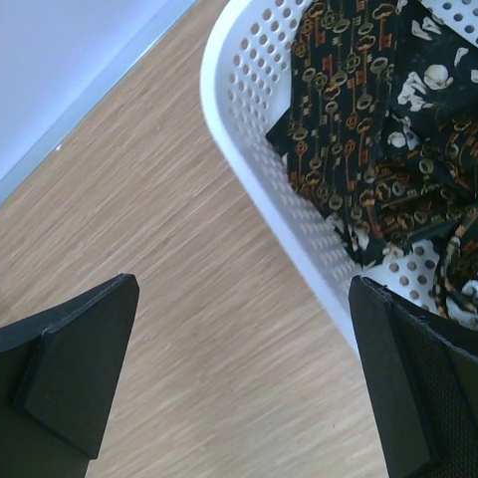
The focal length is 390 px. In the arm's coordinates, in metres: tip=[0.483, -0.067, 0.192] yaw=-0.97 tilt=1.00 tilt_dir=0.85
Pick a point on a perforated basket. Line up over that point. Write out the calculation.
Perforated basket: at (245, 75)
Going straight down, the gripper lands at: (324, 278)
Error right in the image ~ -0.042 m
Error up in the image ~ 0.144 m
Image right, in the arm's axes = (cos(yaw), sin(yaw)) = (cos(-0.97), sin(-0.97)) = (0.565, -0.825)
Image up, in the arm's axes = (-sin(yaw), cos(yaw)) = (0.825, 0.565)
Move = error right * image right + error up * image up = -0.042 * (0.565, -0.825) + 0.144 * (0.825, 0.565) = (0.095, 0.116) m
New position = tip + move = (0.483, -0.067) + (0.095, 0.116) = (0.578, 0.049) m
Length of the move = sqrt(0.095**2 + 0.116**2) = 0.150 m
Lined up before moving (within 0.02 m)? 0.150 >= 0.02, so no
